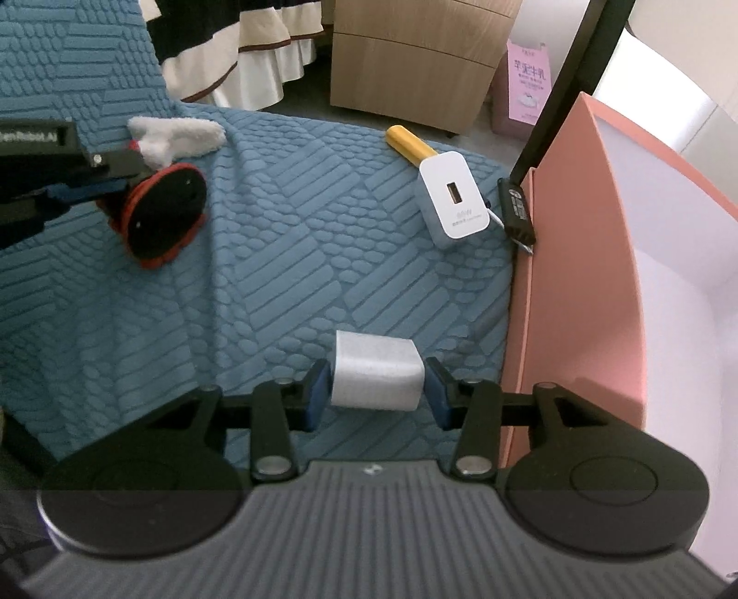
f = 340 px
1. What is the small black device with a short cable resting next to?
It is next to the pink-sided bin or box on the right.
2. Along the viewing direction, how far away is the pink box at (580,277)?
The depth is 14.8 centimetres.
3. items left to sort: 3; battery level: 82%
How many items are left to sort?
3 items
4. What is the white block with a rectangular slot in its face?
It is a USB charger.
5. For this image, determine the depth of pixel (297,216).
Roughly 25.3 centimetres.
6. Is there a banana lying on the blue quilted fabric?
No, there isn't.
